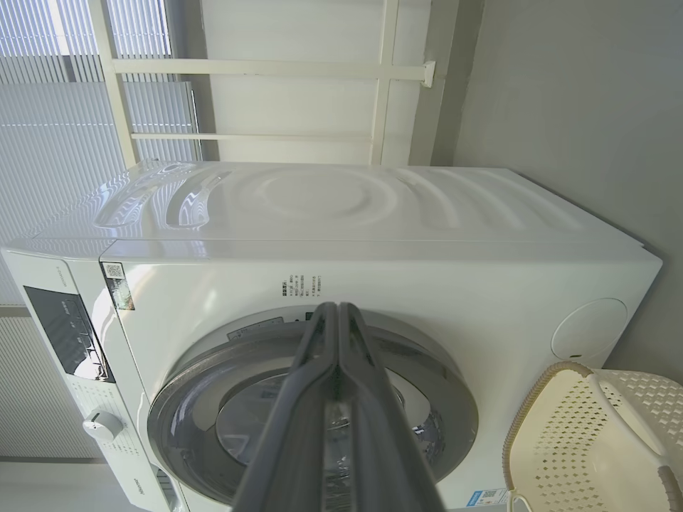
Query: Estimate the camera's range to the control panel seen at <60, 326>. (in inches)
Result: 16.1 in
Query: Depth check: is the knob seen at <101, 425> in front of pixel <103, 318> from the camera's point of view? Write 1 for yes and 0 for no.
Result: 0
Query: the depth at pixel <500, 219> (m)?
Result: 0.495 m
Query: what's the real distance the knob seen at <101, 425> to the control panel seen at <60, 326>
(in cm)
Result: 17.8 cm
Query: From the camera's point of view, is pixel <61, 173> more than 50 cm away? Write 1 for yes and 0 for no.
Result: 1
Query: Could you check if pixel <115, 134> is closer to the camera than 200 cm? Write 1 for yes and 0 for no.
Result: 1
